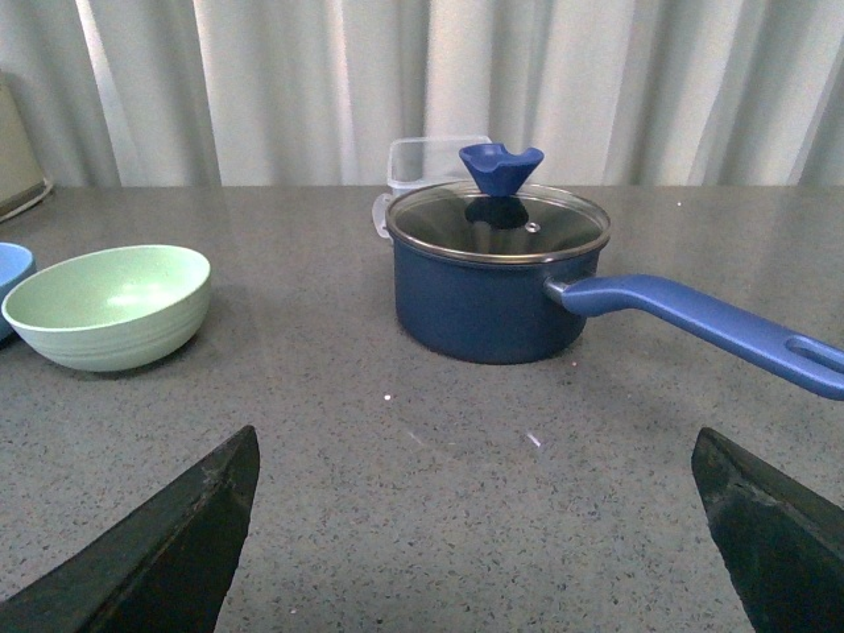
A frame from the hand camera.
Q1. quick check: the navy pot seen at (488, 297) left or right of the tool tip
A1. right

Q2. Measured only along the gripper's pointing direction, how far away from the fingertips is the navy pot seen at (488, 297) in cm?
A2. 23.6 cm

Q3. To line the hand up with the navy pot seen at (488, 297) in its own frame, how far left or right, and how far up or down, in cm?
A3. 3.5 cm right and 9.1 cm down

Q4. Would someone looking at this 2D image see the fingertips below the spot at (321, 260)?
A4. yes

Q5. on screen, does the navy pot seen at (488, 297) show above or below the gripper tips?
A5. above

